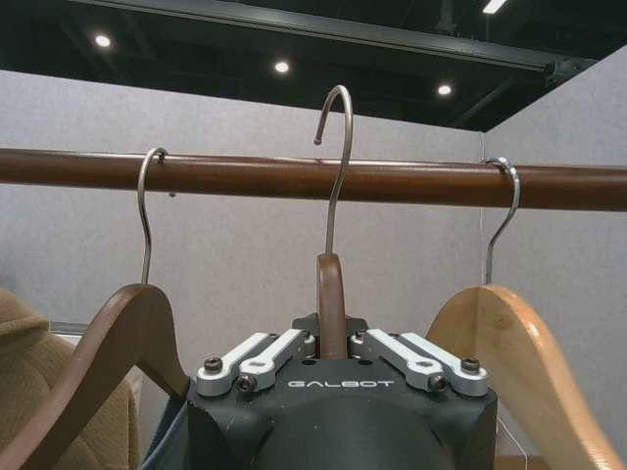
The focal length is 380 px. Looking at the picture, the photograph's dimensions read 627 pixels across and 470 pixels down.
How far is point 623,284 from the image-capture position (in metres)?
1.12

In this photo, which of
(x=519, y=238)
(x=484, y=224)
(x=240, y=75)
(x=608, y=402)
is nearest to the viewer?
(x=608, y=402)

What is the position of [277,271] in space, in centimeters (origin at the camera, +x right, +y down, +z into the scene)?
(-14.3, 16.0, 177.8)

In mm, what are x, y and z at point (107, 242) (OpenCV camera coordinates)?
(-894, 23, 1694)

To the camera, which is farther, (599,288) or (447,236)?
(447,236)

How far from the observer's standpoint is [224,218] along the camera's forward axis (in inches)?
69.15

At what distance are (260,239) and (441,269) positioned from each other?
877 millimetres

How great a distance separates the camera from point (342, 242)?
179.4 cm

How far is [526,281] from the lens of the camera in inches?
59.95

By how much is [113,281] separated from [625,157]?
6.399ft

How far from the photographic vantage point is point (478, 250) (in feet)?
6.11

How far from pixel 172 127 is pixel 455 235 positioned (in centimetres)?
143.0

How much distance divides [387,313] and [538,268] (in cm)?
65.6

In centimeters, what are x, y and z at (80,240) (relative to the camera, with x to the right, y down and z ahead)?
(-101.1, 1.4, 169.1)

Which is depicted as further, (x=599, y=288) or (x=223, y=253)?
(x=223, y=253)

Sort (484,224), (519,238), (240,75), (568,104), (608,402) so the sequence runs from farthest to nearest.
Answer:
(240,75)
(484,224)
(519,238)
(568,104)
(608,402)

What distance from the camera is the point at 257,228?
1.77m

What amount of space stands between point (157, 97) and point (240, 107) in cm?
37.9

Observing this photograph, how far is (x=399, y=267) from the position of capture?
182.1 cm

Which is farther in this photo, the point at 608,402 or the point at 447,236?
the point at 447,236

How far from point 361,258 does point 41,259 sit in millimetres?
1420

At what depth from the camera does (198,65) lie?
333.4cm

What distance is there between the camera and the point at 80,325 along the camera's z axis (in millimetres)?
1619
